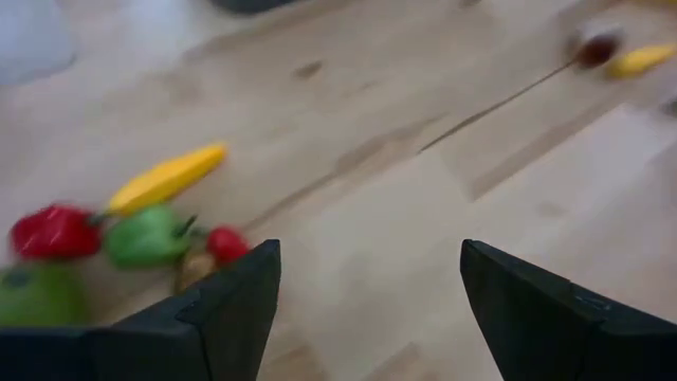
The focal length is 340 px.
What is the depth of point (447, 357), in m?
0.185
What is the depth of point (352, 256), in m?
0.193
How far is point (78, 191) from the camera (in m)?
0.182
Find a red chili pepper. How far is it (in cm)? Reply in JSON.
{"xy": [55, 234], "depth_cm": 15.3}
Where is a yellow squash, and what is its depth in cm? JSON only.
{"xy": [175, 174], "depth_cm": 17.7}
